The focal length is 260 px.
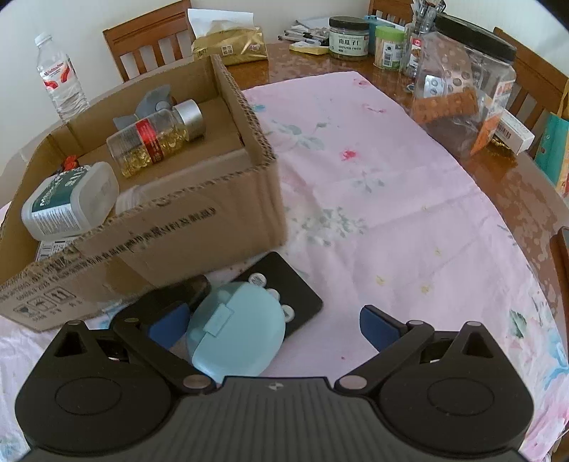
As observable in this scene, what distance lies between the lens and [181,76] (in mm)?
260

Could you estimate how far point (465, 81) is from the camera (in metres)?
0.184

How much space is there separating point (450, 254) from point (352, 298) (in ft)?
0.286

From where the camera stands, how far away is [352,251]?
0.589ft

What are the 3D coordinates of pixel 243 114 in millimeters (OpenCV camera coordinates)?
(-21, -85, 159)

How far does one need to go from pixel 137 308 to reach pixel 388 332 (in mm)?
154

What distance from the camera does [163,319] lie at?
0.103 meters

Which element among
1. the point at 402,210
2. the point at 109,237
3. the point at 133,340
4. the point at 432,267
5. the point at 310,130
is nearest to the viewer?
the point at 133,340

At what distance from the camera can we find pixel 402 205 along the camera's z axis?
0.196 metres

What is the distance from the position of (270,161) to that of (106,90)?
1.275m

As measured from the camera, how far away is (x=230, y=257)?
0.167 metres

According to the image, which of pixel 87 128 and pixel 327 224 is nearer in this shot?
pixel 327 224

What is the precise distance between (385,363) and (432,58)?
0.295 meters

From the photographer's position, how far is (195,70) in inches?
10.26

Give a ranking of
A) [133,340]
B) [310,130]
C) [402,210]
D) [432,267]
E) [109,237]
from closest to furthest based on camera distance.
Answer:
[133,340] < [109,237] < [432,267] < [402,210] < [310,130]

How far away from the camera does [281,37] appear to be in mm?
467

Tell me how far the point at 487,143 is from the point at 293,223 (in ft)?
0.864

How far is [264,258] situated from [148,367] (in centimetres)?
11.7

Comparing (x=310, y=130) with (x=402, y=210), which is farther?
(x=310, y=130)

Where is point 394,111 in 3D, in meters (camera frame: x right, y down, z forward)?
(0.144, -0.160, 0.268)

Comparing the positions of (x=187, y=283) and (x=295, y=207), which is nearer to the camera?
(x=187, y=283)

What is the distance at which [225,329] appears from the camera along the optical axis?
0.401 ft

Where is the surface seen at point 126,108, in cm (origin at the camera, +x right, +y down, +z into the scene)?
(-18.7, -17.0, 26.2)
